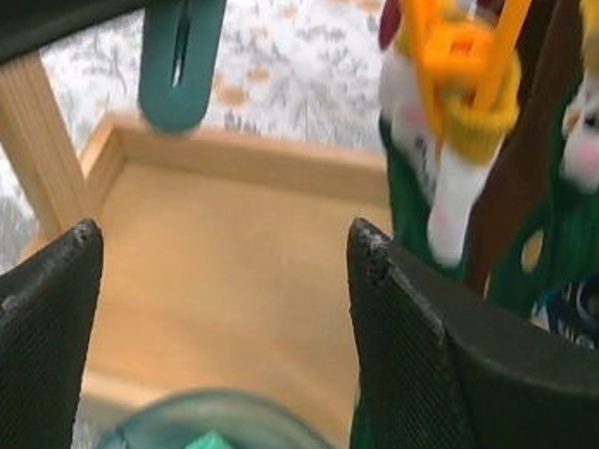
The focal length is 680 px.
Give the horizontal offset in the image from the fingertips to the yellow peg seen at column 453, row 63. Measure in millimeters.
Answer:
From here, 51 millimeters to the right.
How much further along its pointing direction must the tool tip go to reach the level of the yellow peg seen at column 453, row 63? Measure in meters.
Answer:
The yellow peg seen at column 453, row 63 is 0.031 meters ahead.
